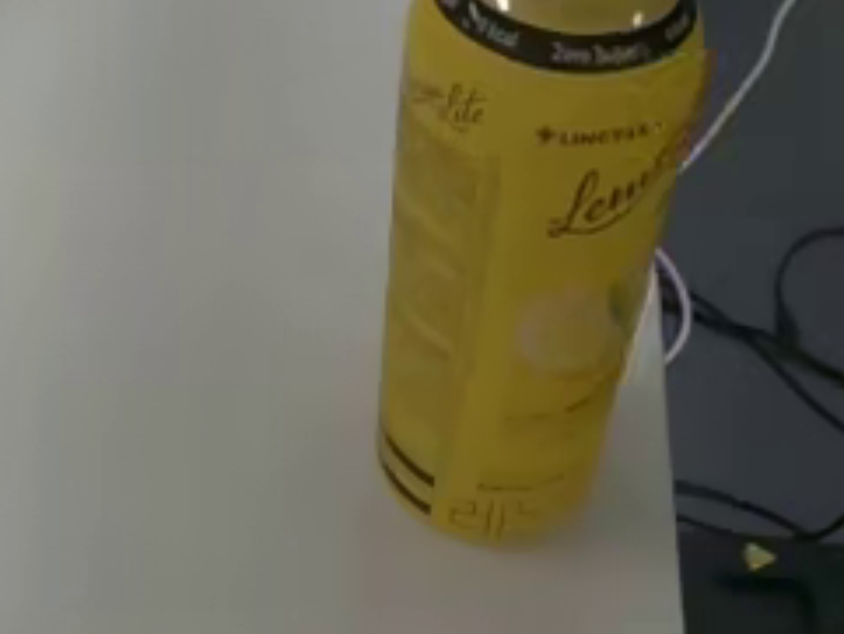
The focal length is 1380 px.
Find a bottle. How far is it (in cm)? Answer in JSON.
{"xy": [555, 85], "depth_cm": 26.4}
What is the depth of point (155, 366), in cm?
41.7
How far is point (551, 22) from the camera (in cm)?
26.1
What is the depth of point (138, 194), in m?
0.464
